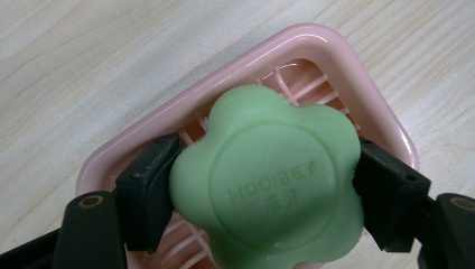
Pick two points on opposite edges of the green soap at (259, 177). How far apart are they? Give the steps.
Actual size: about 5.5 cm
Edges: (170, 177), (352, 177)
Size in pixels = 352 - 170 = 182 px
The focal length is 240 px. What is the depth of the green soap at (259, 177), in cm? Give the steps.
Depth = focal length * actual size / size in pixels = 240 * 5.5 / 182 = 7.3 cm
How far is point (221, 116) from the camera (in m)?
0.072
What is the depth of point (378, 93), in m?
0.102
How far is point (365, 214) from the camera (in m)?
0.078
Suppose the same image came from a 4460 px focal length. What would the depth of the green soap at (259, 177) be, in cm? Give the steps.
Depth = focal length * actual size / size in pixels = 4460 * 5.5 / 182 = 134.8 cm
